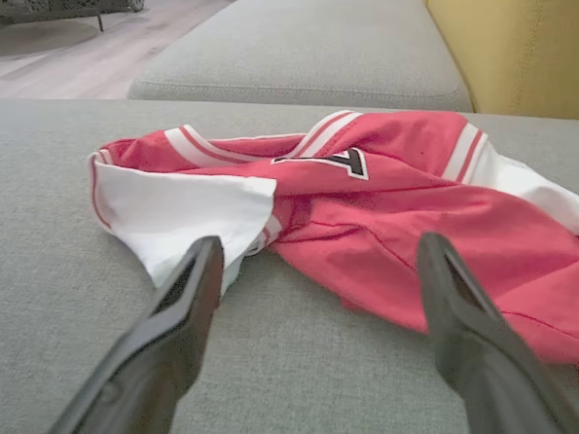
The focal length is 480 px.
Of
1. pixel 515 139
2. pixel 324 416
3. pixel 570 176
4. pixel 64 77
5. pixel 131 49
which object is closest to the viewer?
pixel 324 416

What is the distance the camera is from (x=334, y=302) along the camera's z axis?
276mm

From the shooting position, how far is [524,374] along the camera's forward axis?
0.072m

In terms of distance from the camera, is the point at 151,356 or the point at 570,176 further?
the point at 570,176

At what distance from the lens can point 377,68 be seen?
2.424 feet

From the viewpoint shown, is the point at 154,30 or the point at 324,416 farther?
the point at 154,30

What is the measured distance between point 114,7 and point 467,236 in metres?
3.002

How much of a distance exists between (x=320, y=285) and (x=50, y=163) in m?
0.268

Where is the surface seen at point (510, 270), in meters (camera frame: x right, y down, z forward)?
(0.114, 0.027, 0.248)

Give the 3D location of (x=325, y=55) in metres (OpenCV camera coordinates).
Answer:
(0.060, -0.264, 0.769)

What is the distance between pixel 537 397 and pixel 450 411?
17.7 centimetres

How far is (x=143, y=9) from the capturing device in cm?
292.7

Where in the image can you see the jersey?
[467, 245]

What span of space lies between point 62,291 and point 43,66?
1969 mm

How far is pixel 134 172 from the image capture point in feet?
0.964

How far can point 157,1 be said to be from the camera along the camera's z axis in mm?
3167

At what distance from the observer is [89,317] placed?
0.277 metres

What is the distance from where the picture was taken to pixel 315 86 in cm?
71.7
